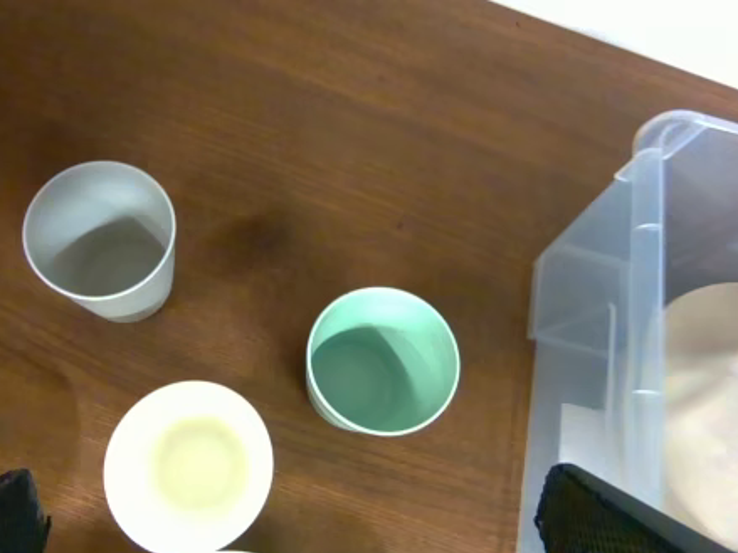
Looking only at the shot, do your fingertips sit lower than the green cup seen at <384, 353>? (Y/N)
Y

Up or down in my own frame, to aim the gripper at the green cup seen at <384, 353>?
down

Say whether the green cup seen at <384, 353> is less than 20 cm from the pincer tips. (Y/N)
N

